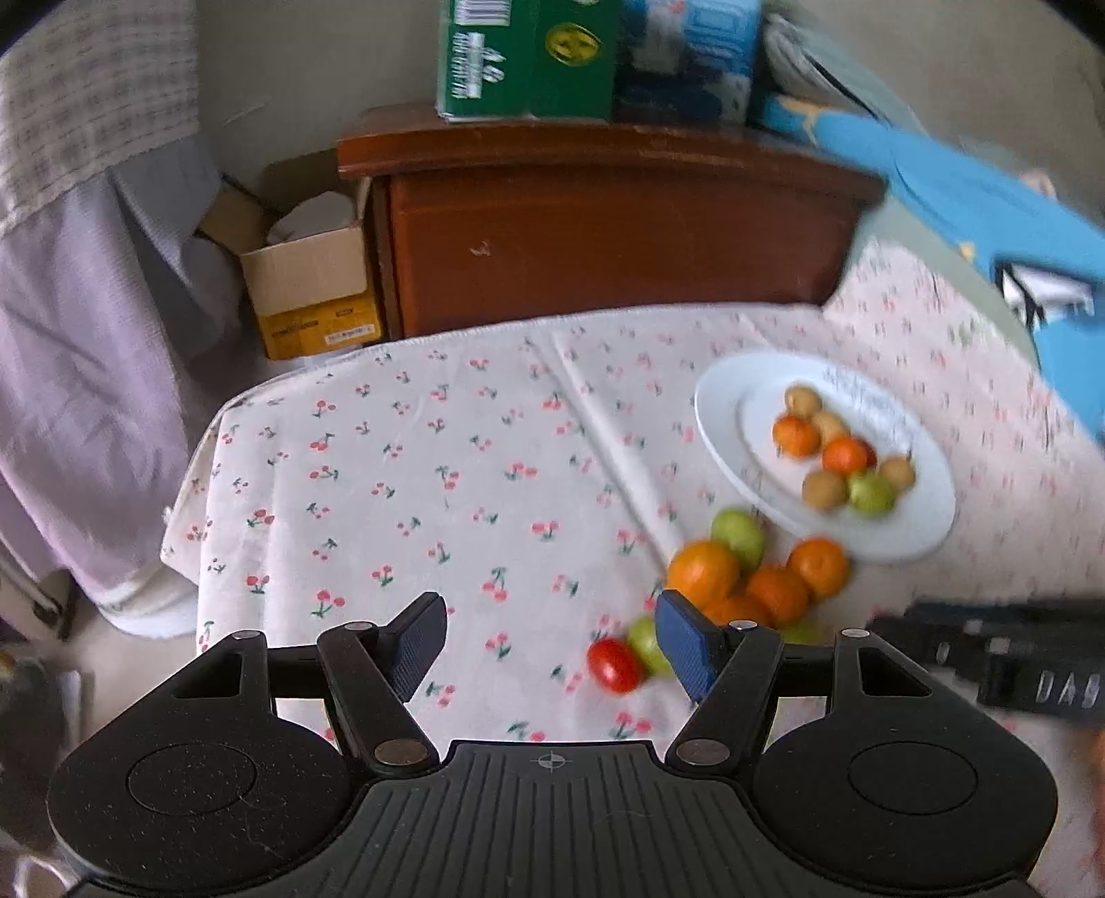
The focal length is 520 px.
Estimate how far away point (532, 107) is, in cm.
27.8
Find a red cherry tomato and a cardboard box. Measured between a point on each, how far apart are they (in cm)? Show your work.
Red cherry tomato: pixel (612, 662), depth ≈ 20.3 cm
Cardboard box: pixel (312, 294), depth ≈ 44.6 cm
Offset across the image ≈ 36.8 cm
Depth offset = 44.6 − 20.3 = 24.3 cm
Straight-line distance = √(offset across the image² + depth offset²) = √(36.8² + 24.3²) = 44.1 cm
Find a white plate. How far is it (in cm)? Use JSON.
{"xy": [738, 397], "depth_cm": 34.6}
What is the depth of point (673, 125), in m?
0.35
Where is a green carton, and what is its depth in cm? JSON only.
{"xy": [512, 57], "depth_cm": 24.9}
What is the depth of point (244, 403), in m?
0.33
